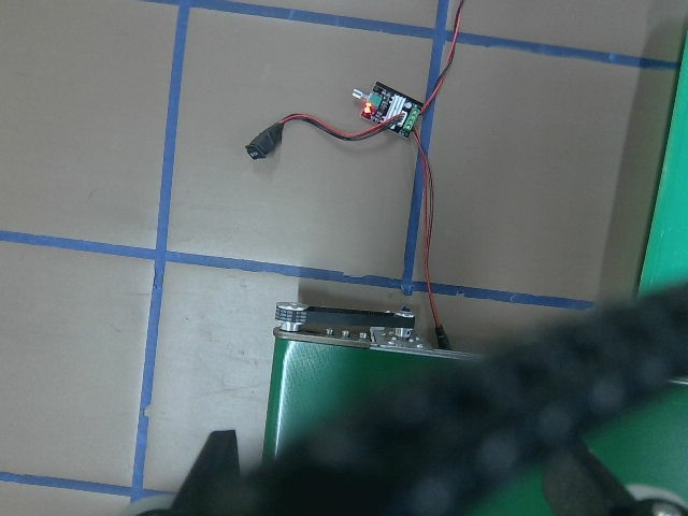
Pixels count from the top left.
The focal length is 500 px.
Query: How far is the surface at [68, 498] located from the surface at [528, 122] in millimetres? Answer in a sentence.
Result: As the crow flies, the surface at [68, 498] to the surface at [528, 122] is 580 mm.
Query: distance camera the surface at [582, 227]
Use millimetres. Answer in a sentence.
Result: Along the camera's viewing axis, the surface at [582, 227] is 481 mm out.
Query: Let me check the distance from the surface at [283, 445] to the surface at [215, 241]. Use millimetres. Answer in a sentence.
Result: Measured in 3D, the distance from the surface at [283, 445] to the surface at [215, 241] is 199 mm.
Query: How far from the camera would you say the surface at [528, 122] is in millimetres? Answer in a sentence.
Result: The picture puts the surface at [528, 122] at a depth of 473 mm.
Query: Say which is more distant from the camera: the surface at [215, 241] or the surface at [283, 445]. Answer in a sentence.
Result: Of the surface at [215, 241] and the surface at [283, 445], the more distant from the viewpoint is the surface at [215, 241].
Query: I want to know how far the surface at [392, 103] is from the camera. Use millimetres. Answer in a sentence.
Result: The surface at [392, 103] is at a depth of 462 mm.
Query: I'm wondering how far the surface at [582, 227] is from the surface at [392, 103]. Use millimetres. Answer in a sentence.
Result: Taking depth into account, the surface at [392, 103] and the surface at [582, 227] are 217 mm apart.
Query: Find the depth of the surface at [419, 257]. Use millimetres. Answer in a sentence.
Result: Looking through the camera, the surface at [419, 257] is about 481 mm away.
